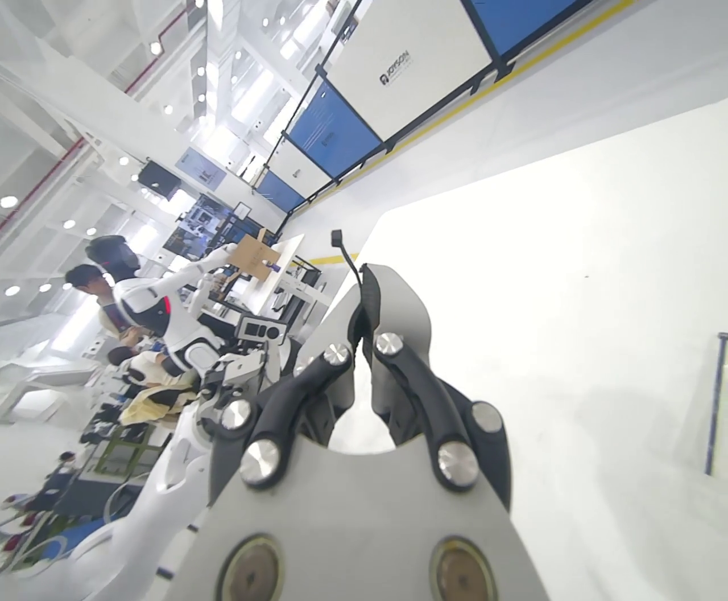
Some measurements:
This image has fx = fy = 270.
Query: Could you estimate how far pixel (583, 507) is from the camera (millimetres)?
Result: 209 mm or so.
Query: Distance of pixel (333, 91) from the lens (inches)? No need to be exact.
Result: The camera is 105 in from pixel (333, 91).
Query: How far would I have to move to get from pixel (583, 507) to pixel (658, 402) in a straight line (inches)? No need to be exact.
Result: 4 in or so.
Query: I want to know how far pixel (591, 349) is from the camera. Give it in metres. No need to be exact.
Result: Its depth is about 0.26 m.
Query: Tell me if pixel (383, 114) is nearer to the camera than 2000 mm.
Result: no
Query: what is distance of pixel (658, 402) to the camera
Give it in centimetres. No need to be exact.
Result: It's roughly 21 cm from the lens.
